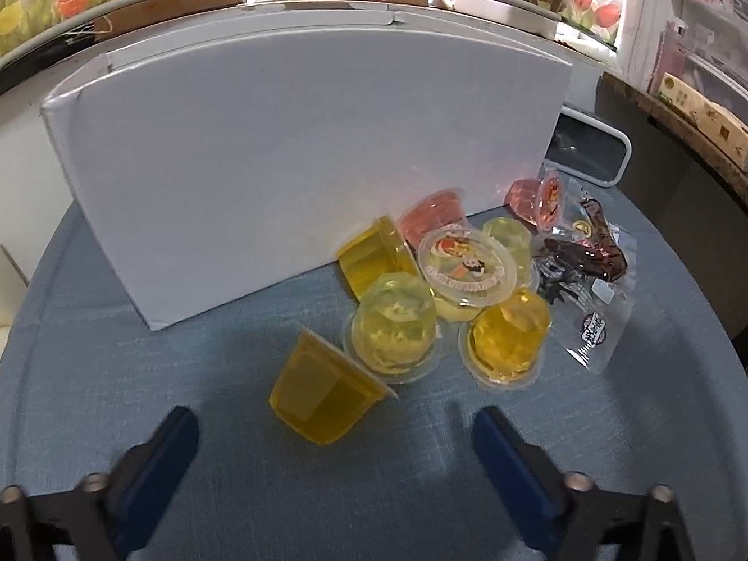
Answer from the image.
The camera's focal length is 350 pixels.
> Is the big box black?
No, the big box is white.
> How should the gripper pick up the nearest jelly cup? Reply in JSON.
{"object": "nearest jelly cup", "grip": "close gently on the sides of the cup", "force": "light", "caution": "avoid squeezing hard or tearing the lid"}
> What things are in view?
Jelly cups, a white box, a dark snack in clear wrap, a blue-grey surface, gripper fingers
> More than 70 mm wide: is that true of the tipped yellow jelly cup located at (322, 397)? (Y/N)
N
